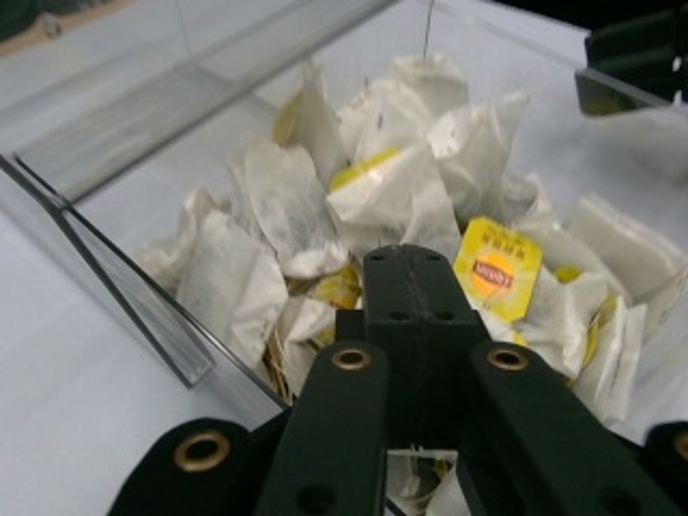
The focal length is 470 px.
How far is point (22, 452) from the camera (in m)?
0.180
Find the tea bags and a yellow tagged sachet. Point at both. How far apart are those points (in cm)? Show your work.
Tea bags: pixel (383, 203), depth: about 15.4 cm
Yellow tagged sachet: pixel (495, 267), depth: about 15.8 cm
Difference in the image plane: about 4.4 cm
Depth difference = 15.8 - 15.4 = 0.4 cm
Total distance = sqrt(difference in the image plane^2 + depth difference^2) = sqrt(4.4^2 + 0.4^2) = 4.4 cm
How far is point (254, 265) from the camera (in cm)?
14.4
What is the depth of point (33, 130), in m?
0.286
